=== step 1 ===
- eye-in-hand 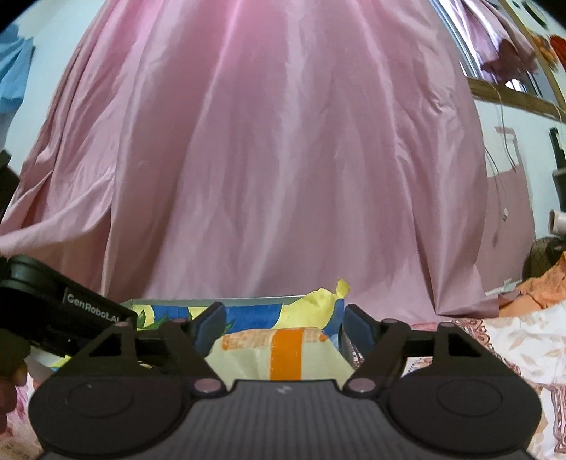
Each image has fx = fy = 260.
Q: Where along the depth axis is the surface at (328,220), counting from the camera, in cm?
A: 43.3 cm
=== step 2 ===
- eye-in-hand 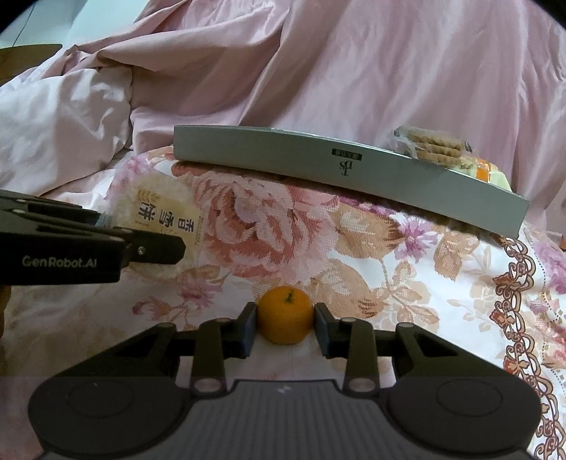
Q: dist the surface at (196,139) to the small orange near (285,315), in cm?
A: 19.3 cm
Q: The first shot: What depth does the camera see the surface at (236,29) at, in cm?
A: 47.7 cm
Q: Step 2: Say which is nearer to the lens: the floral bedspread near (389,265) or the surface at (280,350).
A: the surface at (280,350)
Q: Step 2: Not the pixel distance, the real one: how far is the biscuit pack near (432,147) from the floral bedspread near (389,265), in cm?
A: 9.9 cm
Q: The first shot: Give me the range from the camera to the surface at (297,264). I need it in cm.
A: 42.7 cm
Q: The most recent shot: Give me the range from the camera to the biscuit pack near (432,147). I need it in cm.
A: 15.4 cm
